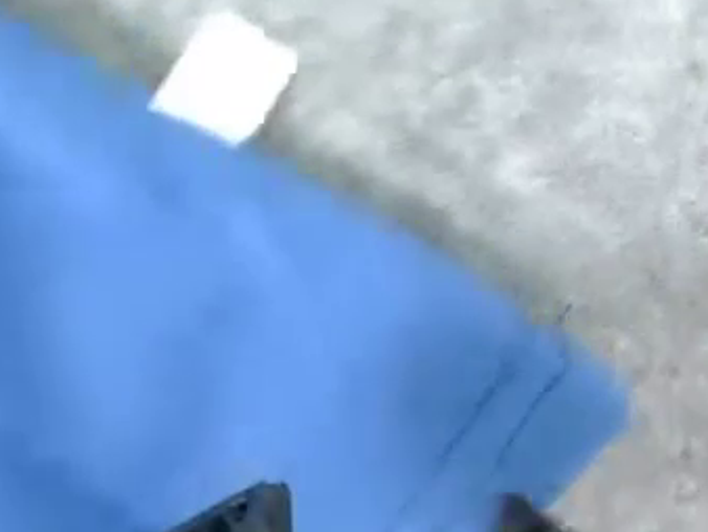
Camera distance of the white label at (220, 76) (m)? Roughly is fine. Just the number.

0.14

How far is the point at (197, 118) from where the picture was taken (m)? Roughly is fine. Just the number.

0.14

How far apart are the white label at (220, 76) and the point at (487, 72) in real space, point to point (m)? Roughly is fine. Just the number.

0.04

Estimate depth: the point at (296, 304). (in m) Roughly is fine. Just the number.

0.14

